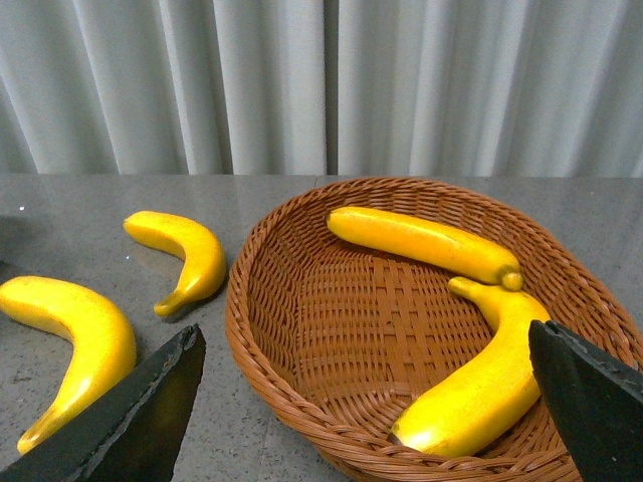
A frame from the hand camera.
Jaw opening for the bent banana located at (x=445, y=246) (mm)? Something like 39 millimetres.
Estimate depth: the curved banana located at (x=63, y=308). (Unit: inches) Close to 12.1 inches.
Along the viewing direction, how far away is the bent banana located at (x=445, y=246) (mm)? Roughly 360 millimetres.
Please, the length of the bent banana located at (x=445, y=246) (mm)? Best guess, 178 millimetres.
